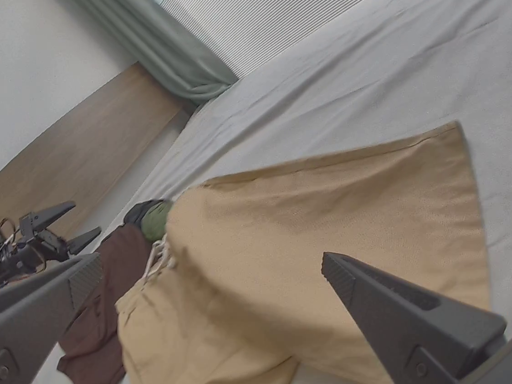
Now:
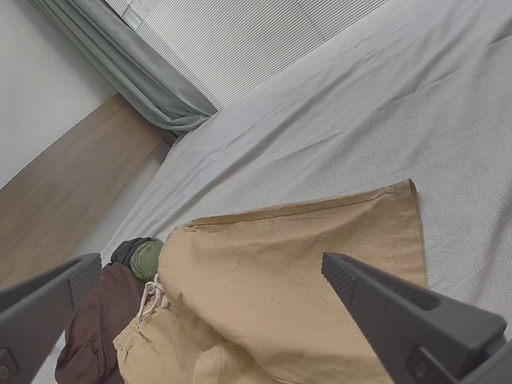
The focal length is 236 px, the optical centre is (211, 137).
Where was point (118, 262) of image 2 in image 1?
[130, 223]
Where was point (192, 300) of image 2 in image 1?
[199, 260]
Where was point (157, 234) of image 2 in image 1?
[171, 197]
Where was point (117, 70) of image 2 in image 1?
[137, 38]
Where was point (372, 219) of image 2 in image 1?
[413, 166]
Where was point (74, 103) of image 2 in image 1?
[95, 71]
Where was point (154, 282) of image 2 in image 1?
[162, 242]
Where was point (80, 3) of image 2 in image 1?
out of view
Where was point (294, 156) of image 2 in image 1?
[320, 110]
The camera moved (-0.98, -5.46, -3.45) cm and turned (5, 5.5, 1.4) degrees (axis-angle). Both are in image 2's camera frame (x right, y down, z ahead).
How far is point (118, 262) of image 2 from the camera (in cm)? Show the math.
Match in image 1: (130, 223)
Lens distortion: too large to triangulate
Depth by eye: about 55.1 cm
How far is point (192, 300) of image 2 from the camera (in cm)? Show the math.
Match in image 1: (199, 260)
Lens distortion: too large to triangulate
Depth by eye: about 24.5 cm
